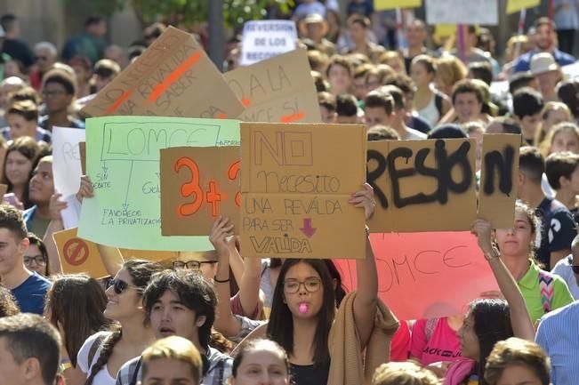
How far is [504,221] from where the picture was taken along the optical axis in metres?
13.4

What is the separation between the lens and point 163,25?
37.9 meters

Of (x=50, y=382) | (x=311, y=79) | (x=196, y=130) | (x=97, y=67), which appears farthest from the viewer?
(x=97, y=67)

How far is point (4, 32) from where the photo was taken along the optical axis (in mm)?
39437

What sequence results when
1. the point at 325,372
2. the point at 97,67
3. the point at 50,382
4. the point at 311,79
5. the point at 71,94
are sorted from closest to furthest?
the point at 50,382
the point at 325,372
the point at 311,79
the point at 71,94
the point at 97,67

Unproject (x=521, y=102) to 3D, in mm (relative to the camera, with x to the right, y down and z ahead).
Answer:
(1742, -674, 23594)

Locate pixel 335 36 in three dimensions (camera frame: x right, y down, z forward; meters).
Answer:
(0.64, -2.16, 43.44)

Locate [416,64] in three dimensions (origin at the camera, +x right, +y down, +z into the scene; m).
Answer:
(1.08, -1.08, 26.62)

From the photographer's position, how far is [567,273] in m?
15.6

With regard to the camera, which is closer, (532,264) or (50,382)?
(50,382)

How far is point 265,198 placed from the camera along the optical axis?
13422 millimetres

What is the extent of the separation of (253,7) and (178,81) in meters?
20.1

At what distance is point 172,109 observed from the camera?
57.4 ft

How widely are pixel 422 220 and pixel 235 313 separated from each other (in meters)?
1.51

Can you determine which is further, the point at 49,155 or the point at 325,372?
the point at 49,155

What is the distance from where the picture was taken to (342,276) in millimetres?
14375

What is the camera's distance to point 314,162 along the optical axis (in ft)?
43.8

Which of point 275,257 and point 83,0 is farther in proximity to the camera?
point 83,0

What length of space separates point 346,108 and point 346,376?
33.3ft

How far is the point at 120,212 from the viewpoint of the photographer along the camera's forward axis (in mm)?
15492

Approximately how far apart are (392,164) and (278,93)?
4.93 meters

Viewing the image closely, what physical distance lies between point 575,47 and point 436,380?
35.1 m

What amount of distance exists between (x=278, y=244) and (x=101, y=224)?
2359 mm
